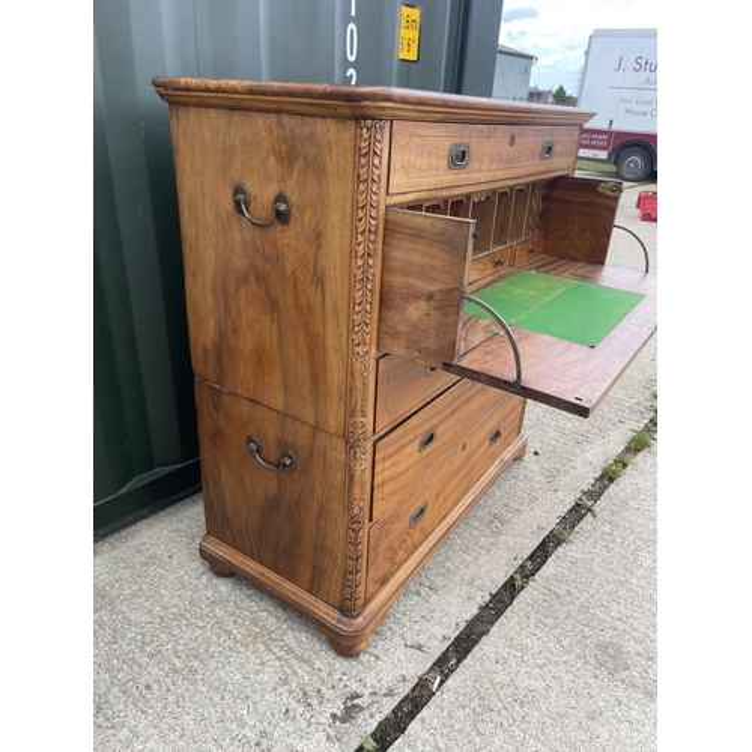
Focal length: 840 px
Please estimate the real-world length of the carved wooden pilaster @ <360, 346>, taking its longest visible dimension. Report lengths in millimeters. 941
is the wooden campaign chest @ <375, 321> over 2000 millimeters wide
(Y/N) N
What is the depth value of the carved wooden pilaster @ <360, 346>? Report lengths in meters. 1.630
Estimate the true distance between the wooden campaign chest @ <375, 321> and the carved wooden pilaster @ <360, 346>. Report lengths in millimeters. 57
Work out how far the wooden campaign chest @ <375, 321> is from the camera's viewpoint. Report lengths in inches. 63.9
